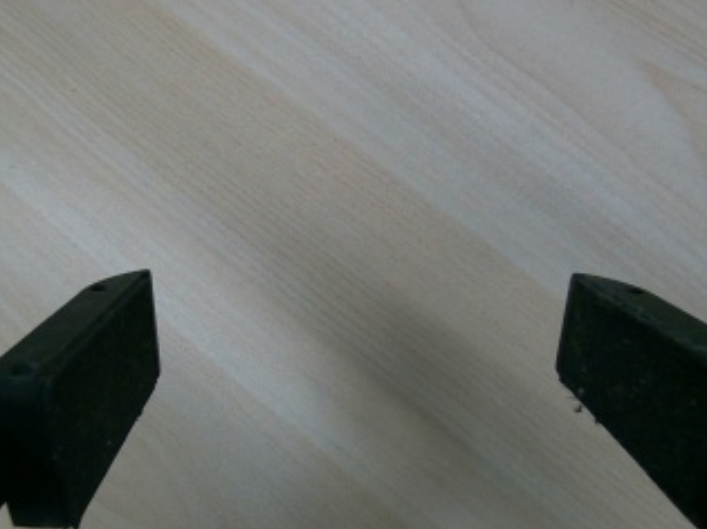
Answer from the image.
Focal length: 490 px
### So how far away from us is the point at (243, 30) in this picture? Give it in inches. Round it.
About 6 inches.

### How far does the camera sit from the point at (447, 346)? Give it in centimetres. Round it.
The point at (447, 346) sits about 15 centimetres away.

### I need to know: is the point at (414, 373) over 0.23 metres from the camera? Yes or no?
No.

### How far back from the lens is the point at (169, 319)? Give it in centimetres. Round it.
Maybe 15 centimetres.

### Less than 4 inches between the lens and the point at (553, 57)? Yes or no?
No.

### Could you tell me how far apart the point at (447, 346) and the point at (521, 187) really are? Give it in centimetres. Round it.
5 centimetres or so.

